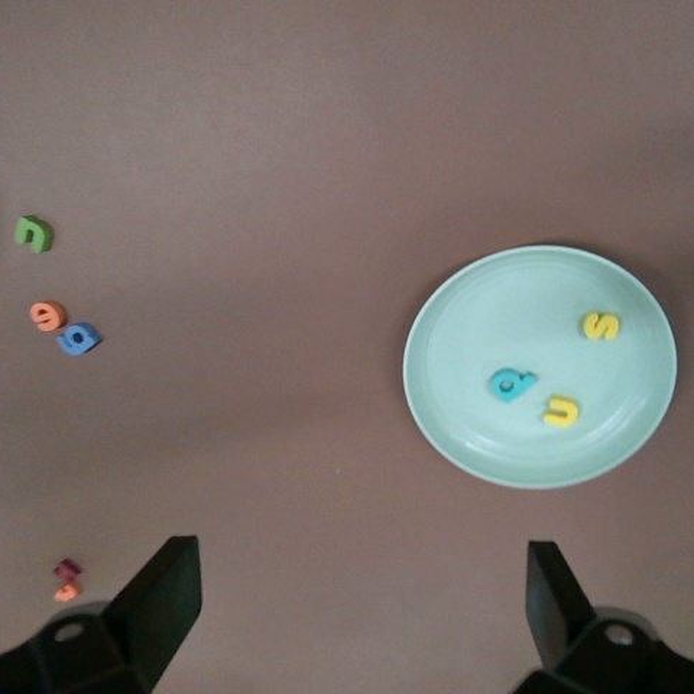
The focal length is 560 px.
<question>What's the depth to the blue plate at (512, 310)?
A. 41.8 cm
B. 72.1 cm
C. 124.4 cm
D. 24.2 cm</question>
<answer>A</answer>
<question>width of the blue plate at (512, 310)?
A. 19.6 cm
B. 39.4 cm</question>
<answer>A</answer>
